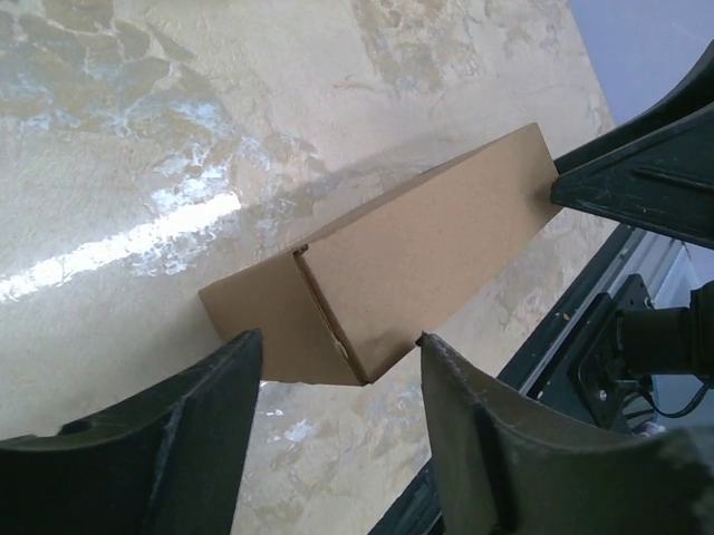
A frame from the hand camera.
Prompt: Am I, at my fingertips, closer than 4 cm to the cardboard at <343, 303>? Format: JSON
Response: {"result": true}

